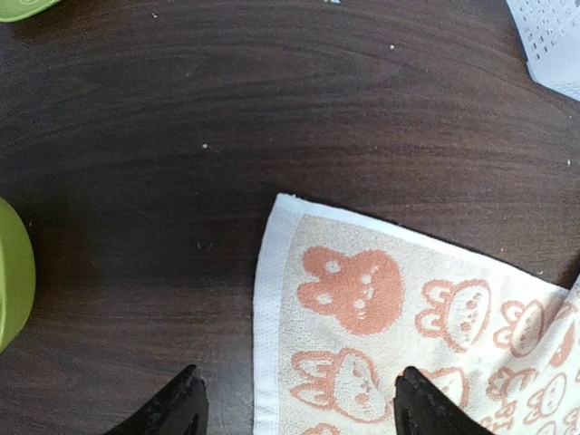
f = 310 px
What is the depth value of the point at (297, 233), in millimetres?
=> 167 mm
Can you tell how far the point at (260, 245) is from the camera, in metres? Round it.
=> 0.17 m
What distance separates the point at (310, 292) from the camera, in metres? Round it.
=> 0.17 m
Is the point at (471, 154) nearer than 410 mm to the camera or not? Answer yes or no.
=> yes
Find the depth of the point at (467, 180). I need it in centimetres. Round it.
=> 18 cm
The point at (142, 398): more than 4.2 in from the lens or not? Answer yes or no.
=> yes
